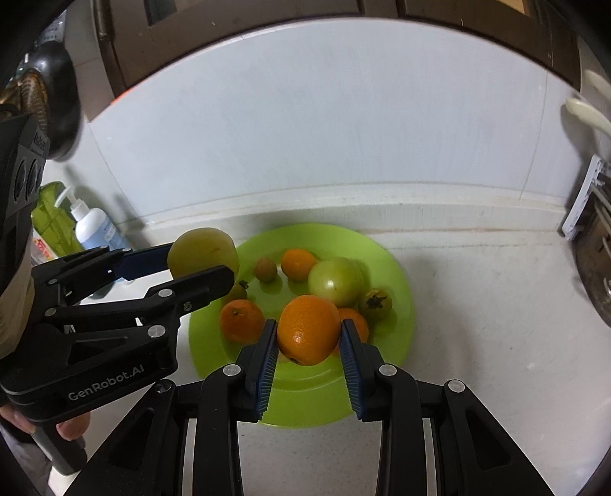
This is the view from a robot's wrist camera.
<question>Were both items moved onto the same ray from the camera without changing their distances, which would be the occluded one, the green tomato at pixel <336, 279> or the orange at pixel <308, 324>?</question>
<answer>the green tomato</answer>
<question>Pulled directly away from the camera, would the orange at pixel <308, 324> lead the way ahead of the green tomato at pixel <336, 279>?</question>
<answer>no</answer>
